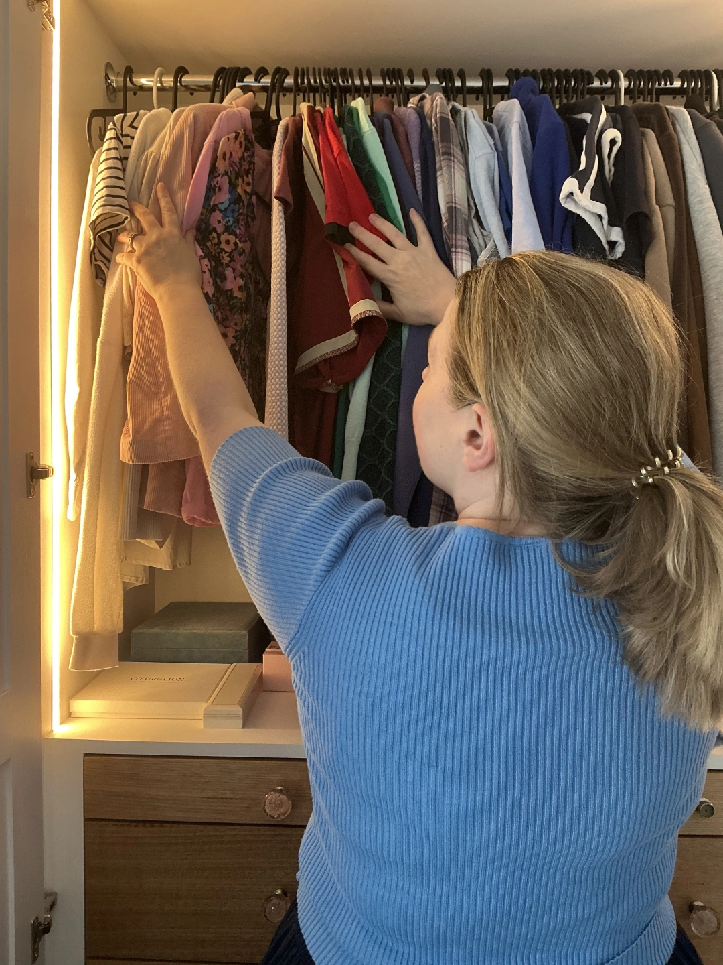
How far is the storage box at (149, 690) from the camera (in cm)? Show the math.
Endpoints: (69, 711), (229, 665)
True size ≈ 28.0 cm
Size in pixels = √((229 − 69)² + (711 − 665)²) = 166 px
Focal length ≈ 780 px
Depth = focal length × true size ÷ size in pixels = 780 × 28.0 ÷ 166 = 131.6 cm
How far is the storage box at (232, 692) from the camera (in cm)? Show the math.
Endpoints: (249, 663), (218, 728)
True size ≈ 11.8 cm
Size in pixels = √((249 − 218)² + (728 − 663)²) = 72 px
Depth = focal length × true size ÷ size in pixels = 780 × 11.8 ÷ 72 = 127.8 cm
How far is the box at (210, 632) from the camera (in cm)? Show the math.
Endpoints: (131, 635), (272, 638)
True size ≈ 27.9 cm
Size in pixels = √((272 − 131)² + (638 − 635)²) = 141 px
Depth = focal length × true size ÷ size in pixels = 780 × 27.9 ÷ 141 = 154.3 cm
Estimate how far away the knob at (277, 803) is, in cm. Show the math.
Endpoints: (277, 786), (278, 820)
True size ≈ 4.9 cm
Size in pixels = √((278 − 277)² + (820 − 786)²) = 34 px
Depth = focal length × true size ÷ size in pixels = 780 × 4.9 ÷ 34 = 112.4 cm
